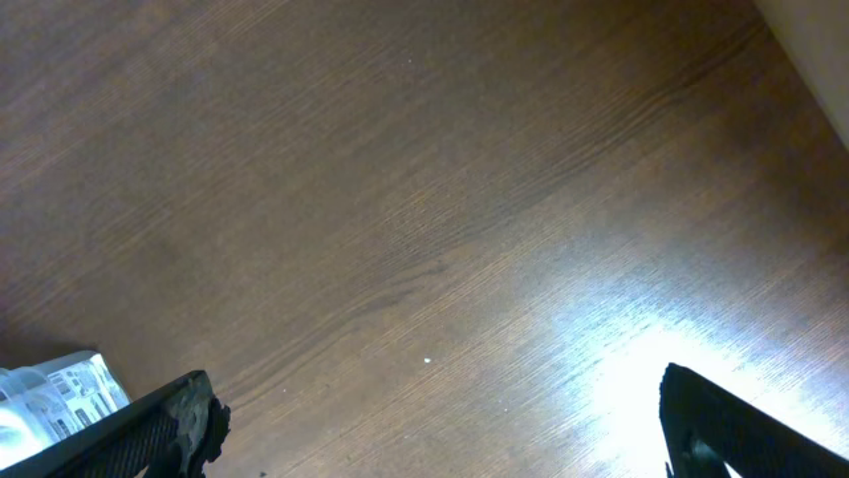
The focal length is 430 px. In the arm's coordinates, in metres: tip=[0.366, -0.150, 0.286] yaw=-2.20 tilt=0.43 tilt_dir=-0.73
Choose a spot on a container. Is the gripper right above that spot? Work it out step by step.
Container: pixel (63, 393)
Spot straight below the gripper: (407, 277)
Error right in the picture ≈ -0.266 m
Error up in the picture ≈ -0.088 m
Picture right, in the arm's axes = (cos(yaw), sin(yaw)) = (cos(-2.20), sin(-2.20)) = (-0.589, -0.808)
Picture up, in the arm's axes = (-sin(yaw), cos(yaw)) = (0.808, -0.589)
Move = error right × picture right + error up × picture up = -0.266 × (-0.589, -0.808) + (-0.088) × (0.808, -0.589) = (0.086, 0.267) m
Target = tip + move = (0.366, -0.150) + (0.086, 0.267) = (0.452, 0.117) m
Distance to move = √(0.086² + 0.267²) = 0.281 m
Lined up (within 0.02 m)? 0.281 ≥ 0.02, so no
